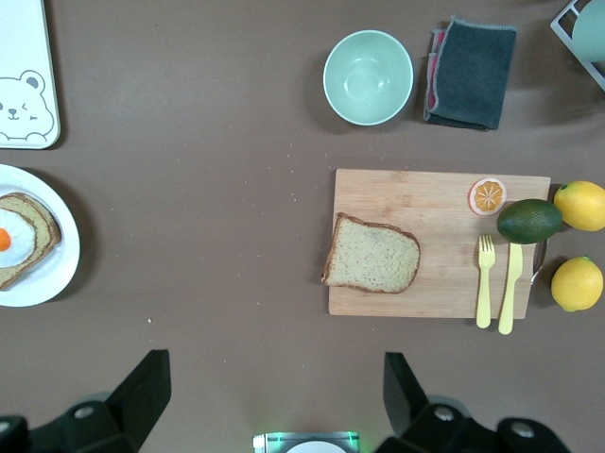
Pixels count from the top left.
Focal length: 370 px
### Estimate how far the light-brown bread slice at (372, 257) sits to the left or right of the gripper tips. Give it in cm. Round it.
right 12 cm

### I'd like the distance from the camera to the light-brown bread slice at (372, 257). Give it in cm. Round it.
56 cm

